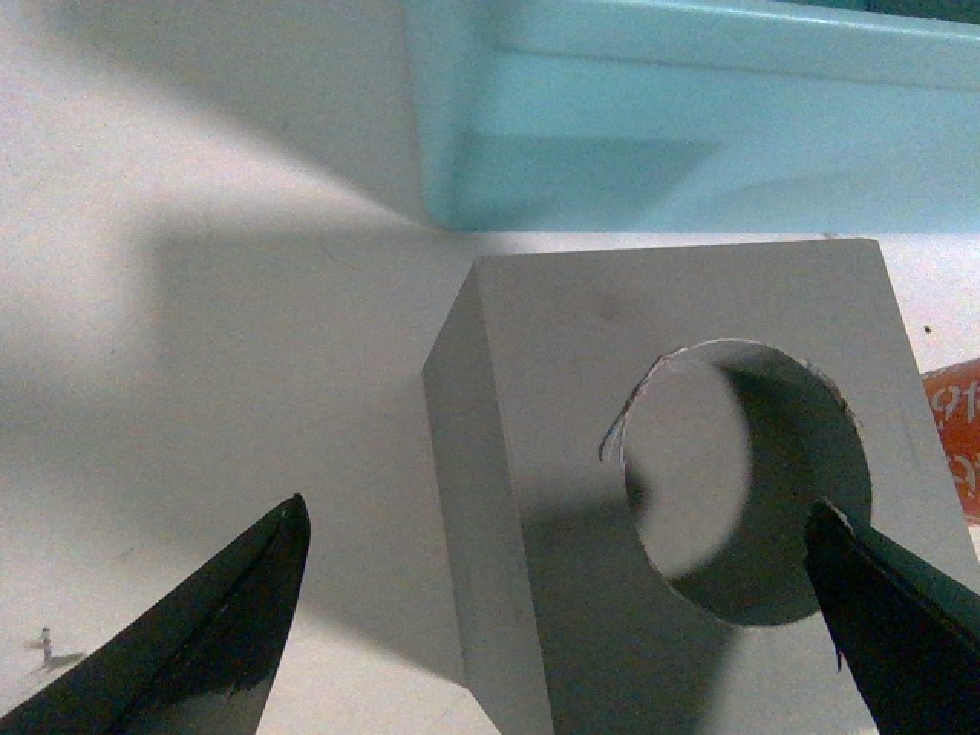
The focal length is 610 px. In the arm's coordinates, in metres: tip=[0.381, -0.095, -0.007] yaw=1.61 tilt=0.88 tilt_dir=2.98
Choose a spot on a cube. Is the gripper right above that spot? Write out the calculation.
Cube: pixel (567, 369)
Spot straight below the gripper: (543, 505)
Offset right in the picture ≈ 0.002 m
Offset up in the picture ≈ 0.022 m
Picture right, in the arm's axes = (cos(yaw), sin(yaw)) = (cos(1.61), sin(1.61)) = (-0.039, 0.999)
Picture up, in the arm's axes = (-sin(yaw), cos(yaw)) = (-0.999, -0.039)
Move = offset right · picture right + offset up · picture up = 0.002 · (-0.039, 0.999) + 0.022 · (-0.999, -0.039) = (-0.022, 0.001) m
Target = tip + move = (0.381, -0.095) + (-0.022, 0.001) = (0.359, -0.094) m
Distance to move = √((-0.022)² + 0.001²) = 0.022 m
Lined up (within 0.02 m)? 0.022 ≥ 0.02, so no
